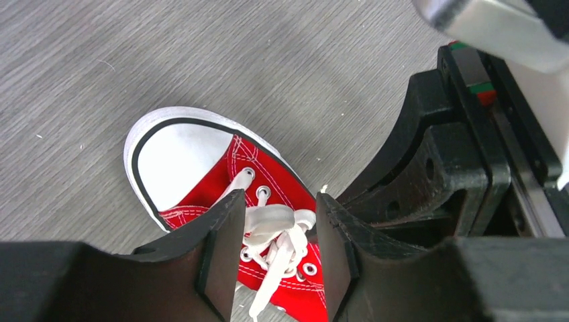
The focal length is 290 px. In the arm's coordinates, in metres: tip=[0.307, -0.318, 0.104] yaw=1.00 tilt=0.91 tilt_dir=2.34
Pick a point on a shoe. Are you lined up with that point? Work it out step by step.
Shoe: at (196, 157)
Where the gripper would land if lowered straight down: (260, 190)
Gap right in the image: about -0.042 m
Gap up in the image: about 0.022 m
Image right, in the arm's axes = (cos(yaw), sin(yaw)) = (cos(1.00), sin(1.00)) = (0.540, 0.841)
Image up, in the arm's axes = (-sin(yaw), cos(yaw)) = (-0.841, 0.540)
Move = gap right * image right + gap up * image up = -0.042 * (0.540, 0.841) + 0.022 * (-0.841, 0.540) = (-0.041, -0.023) m
Goal = tip + move = (0.307, -0.318) + (-0.041, -0.023) = (0.266, -0.341) m
Length of the move = sqrt((-0.041)^2 + (-0.023)^2) = 0.047 m
Lined up (within 0.02 m)? 0.047 >= 0.02, so no
